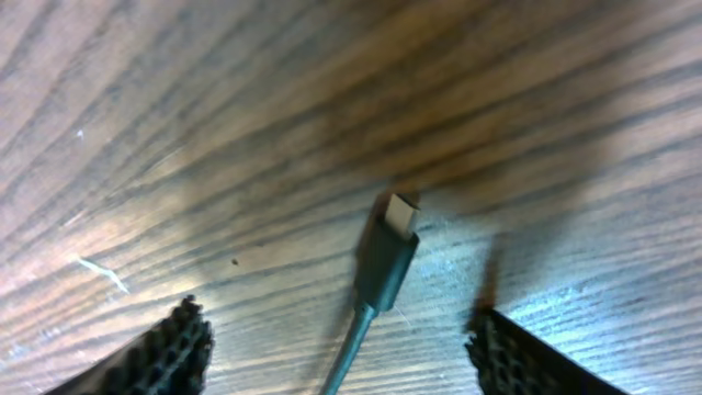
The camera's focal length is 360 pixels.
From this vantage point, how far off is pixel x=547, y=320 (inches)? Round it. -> Maybe 4 in.
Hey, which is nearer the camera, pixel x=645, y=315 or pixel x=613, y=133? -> Pixel x=613, y=133 is nearer the lens.
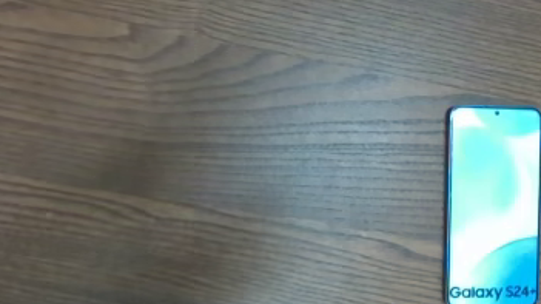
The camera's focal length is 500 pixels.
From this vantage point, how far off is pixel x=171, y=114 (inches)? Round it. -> Maybe 15 in.
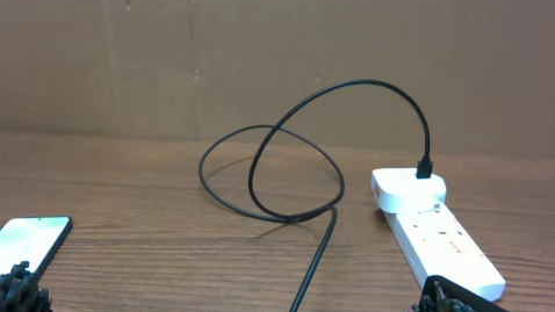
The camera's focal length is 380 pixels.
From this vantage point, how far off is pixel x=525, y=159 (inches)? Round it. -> Maybe 24 in.
